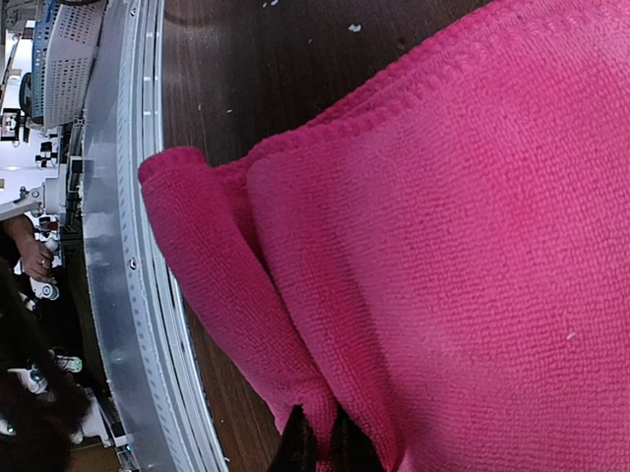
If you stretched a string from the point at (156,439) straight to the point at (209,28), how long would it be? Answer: 39.4cm
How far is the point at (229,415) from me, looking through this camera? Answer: 15.8cm
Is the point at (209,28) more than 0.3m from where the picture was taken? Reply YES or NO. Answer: NO
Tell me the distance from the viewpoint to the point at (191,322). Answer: 17.8cm
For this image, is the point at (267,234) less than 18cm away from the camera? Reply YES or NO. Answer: YES
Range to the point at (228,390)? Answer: 15.5cm
